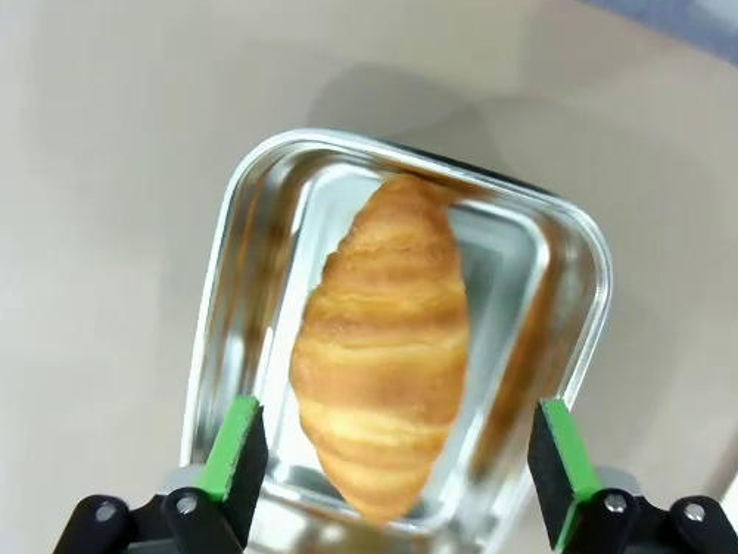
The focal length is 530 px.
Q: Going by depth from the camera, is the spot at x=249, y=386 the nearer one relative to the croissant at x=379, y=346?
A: No
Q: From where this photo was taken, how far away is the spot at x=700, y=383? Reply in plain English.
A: About 21.3 cm.
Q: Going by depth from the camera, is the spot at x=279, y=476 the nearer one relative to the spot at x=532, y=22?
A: No
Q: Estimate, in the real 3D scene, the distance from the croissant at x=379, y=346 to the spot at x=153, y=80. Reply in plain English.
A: About 15.2 cm, straight-line.
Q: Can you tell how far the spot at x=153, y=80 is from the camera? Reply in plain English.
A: 21.3 cm or so.
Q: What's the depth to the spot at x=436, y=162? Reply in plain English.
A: Estimated at 15.4 cm.
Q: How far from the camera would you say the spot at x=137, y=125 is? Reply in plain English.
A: The camera is 22.0 cm from the spot at x=137, y=125.
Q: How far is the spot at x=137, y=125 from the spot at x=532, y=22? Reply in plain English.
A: About 17.5 cm apart.
